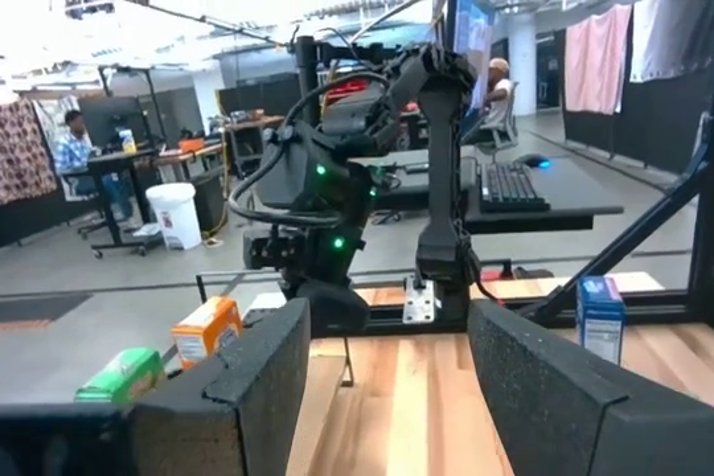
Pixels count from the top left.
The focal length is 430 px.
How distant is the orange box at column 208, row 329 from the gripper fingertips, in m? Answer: 0.429 m.
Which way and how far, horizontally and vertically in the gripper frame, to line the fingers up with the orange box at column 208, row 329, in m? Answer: 0.176 m left; 0.208 m down.
